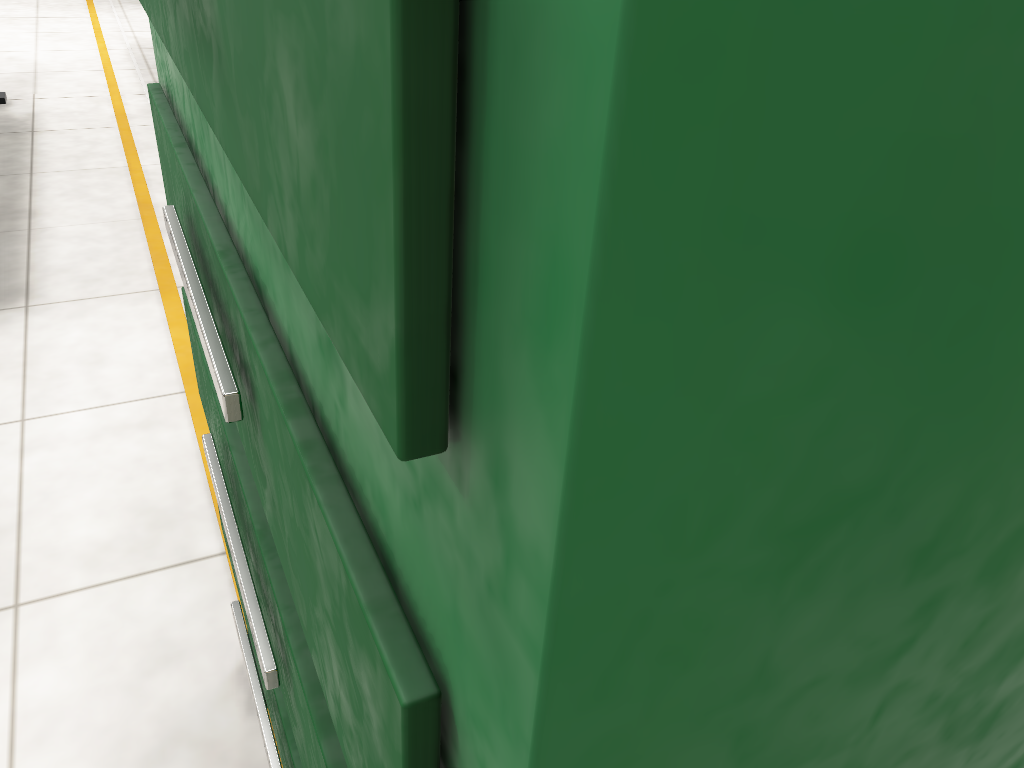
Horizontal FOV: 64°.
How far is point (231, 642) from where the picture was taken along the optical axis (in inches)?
54.78

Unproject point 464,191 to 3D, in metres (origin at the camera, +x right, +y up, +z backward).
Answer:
(-0.010, 0.039, -0.166)

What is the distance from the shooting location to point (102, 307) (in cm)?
235.0

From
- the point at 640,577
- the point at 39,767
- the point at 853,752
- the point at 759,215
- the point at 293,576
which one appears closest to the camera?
the point at 759,215

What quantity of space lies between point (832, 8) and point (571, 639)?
126 mm

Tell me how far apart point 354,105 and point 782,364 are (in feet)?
0.336

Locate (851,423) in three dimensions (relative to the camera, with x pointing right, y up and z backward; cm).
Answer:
(7.3, -0.9, -17.7)

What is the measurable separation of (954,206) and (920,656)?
0.170 m

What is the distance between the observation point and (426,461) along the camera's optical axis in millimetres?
226

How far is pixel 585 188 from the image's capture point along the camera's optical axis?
0.404ft

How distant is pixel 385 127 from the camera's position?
0.157 meters

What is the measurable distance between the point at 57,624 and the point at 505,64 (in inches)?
61.08

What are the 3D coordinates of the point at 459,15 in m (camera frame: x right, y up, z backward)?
(-0.010, 0.069, -0.153)

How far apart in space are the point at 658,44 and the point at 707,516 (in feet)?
0.321

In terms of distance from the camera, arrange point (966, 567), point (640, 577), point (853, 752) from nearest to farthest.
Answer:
point (640, 577), point (966, 567), point (853, 752)

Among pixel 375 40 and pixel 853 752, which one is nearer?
pixel 375 40

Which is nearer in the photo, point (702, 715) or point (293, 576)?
point (702, 715)

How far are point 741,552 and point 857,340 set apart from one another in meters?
0.054

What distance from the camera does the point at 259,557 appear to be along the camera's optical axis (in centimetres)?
63.3

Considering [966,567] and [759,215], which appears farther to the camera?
[966,567]

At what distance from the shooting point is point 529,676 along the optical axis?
0.601ft

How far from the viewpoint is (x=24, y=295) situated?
2381mm

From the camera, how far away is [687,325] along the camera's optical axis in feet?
0.459
